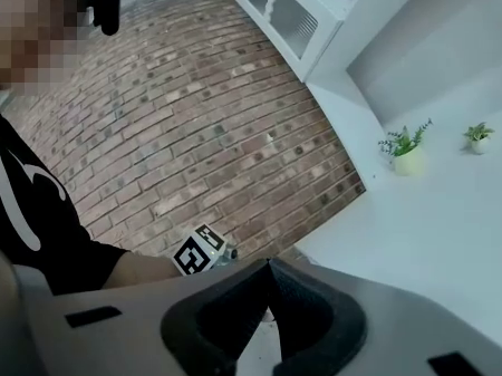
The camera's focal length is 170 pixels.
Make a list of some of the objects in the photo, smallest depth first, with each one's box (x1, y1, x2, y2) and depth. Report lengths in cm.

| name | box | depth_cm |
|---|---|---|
| small white box | [172, 224, 226, 276] | 23.4 |
| green potted plant | [378, 118, 433, 175] | 48.3 |

